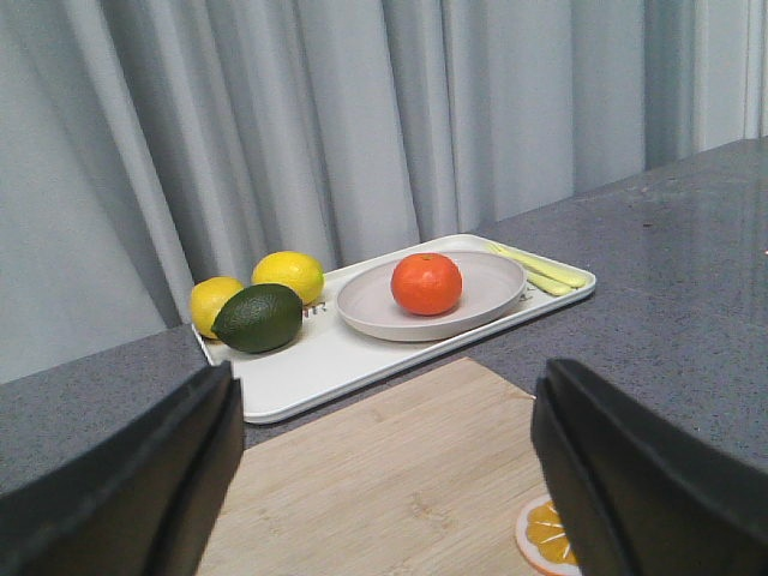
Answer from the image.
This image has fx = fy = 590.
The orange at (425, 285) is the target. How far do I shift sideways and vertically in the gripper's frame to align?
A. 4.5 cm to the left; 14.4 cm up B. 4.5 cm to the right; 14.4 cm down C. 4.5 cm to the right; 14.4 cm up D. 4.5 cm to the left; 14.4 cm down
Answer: B.
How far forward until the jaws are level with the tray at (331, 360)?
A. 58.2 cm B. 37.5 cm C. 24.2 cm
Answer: B.
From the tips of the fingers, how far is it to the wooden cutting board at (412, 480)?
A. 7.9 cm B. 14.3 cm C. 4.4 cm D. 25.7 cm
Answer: D.
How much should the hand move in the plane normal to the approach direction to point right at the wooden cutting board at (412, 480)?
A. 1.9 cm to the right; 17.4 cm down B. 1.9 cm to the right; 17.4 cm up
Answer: A.
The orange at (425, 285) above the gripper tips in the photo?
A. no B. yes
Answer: B.
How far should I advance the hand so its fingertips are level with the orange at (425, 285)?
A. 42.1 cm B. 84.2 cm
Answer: A.
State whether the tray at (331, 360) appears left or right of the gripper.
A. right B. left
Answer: B.
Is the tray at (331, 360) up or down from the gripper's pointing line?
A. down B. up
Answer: A.
